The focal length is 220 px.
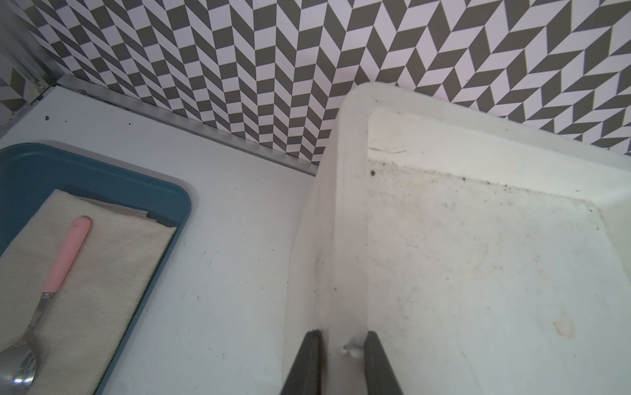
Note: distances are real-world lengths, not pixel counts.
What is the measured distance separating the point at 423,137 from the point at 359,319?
103 mm

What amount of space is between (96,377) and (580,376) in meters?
0.426

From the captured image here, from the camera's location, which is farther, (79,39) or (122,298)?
(79,39)

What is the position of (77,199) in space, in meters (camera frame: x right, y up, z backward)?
(-0.327, 0.015, -0.280)

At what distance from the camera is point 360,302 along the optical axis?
87 millimetres

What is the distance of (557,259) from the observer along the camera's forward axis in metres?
0.162

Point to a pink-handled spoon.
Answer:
(65, 260)

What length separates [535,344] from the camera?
0.436 ft

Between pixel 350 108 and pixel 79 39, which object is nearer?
pixel 350 108

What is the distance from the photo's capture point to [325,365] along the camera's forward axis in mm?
80

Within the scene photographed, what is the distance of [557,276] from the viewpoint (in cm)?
15.6

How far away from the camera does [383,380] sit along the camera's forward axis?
0.064m

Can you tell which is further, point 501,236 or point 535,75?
point 535,75

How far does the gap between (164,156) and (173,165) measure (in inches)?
0.75

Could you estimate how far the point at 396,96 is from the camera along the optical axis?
11.9cm

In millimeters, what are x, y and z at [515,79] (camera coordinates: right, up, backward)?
(204, 140, -249)

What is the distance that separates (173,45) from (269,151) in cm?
18.3

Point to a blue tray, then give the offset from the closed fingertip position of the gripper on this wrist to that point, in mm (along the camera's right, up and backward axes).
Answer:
[103,174], offset (-321, 99, -211)

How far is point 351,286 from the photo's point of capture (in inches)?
3.44
